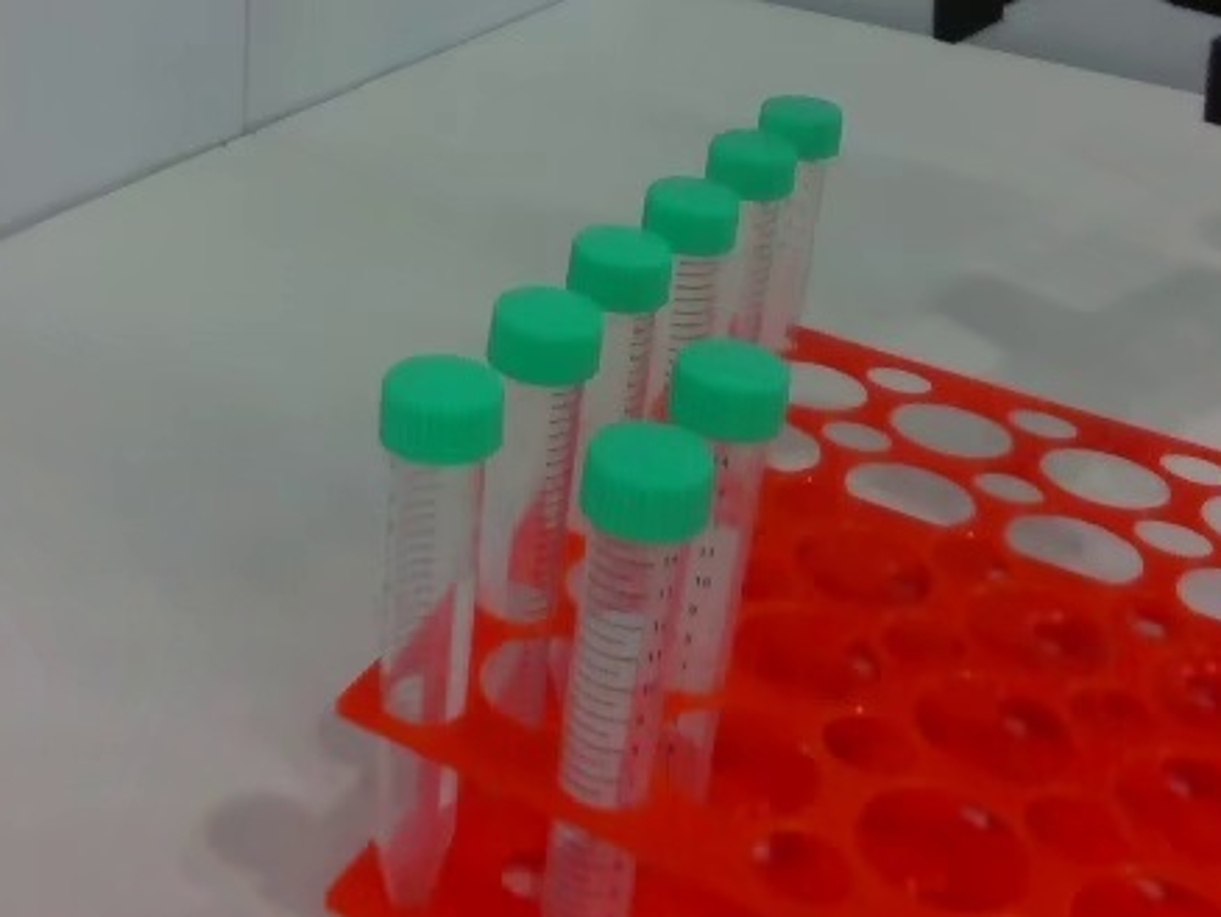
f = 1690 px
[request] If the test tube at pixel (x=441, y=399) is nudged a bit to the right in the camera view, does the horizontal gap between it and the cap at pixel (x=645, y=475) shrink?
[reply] Yes
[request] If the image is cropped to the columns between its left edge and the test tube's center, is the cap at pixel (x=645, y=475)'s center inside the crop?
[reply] No
